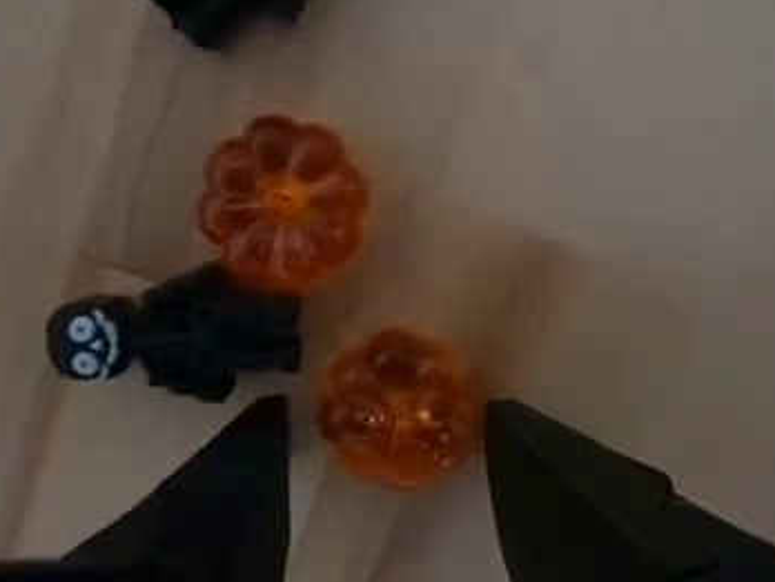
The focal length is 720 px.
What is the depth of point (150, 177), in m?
0.103
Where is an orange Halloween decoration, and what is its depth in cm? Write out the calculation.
Position in the image: (283, 206)
Edge pixels: (238, 139), (332, 271)
Size in the image = √((332 - 238)² + (271 - 139)²) = 162 px
True size ≈ 2.2 cm
Depth = focal length × true size / size in the image = 720 × 2.2 / 162 = 9.8 cm
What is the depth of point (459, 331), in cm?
10.8
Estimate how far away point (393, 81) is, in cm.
10.1
